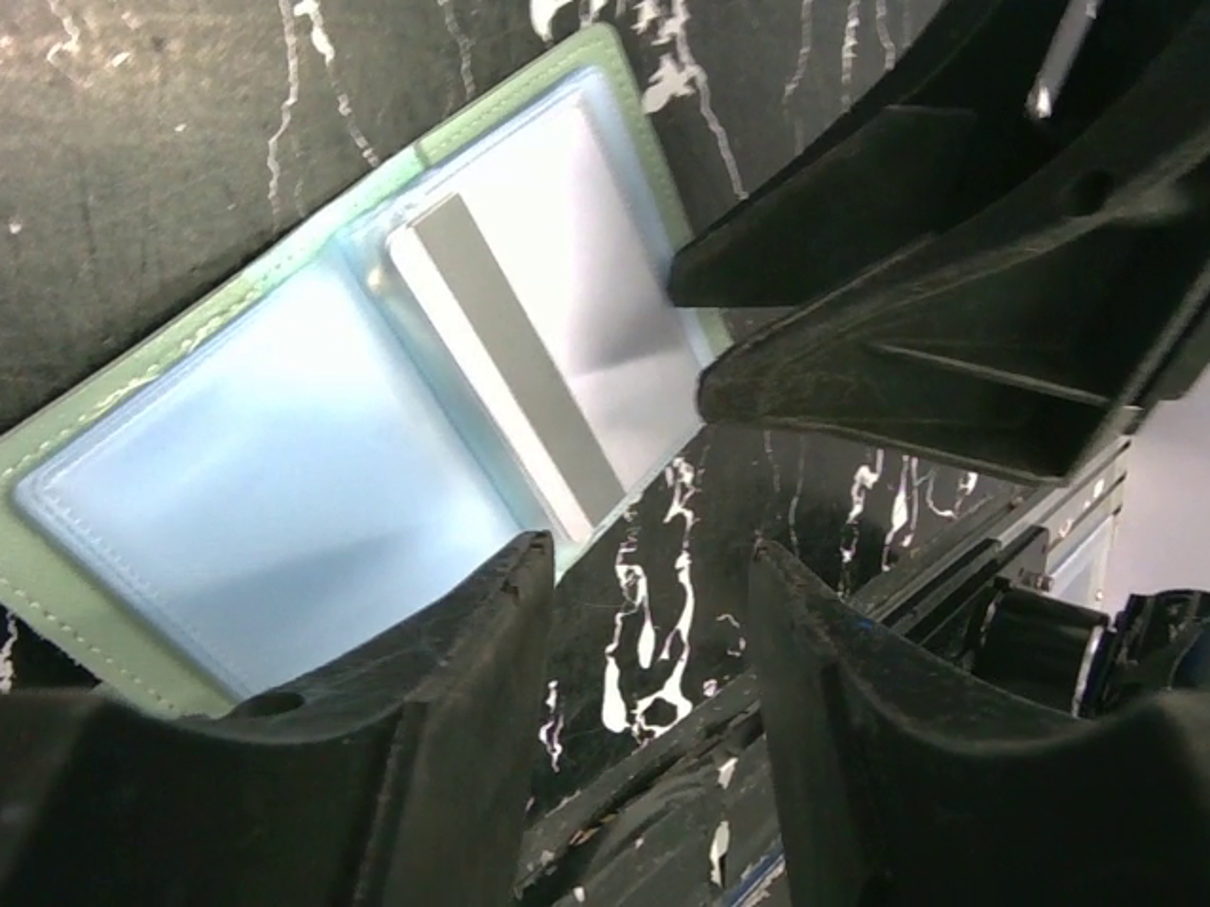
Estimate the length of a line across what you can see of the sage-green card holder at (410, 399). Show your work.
Real span ~ 16.3 cm
Edges: (68, 653), (682, 217)
Span in pixels = sqrt((682 - 68)**2 + (653 - 217)**2) = 753 px
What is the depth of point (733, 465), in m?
0.261
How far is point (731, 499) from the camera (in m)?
0.264
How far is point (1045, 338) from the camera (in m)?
0.159
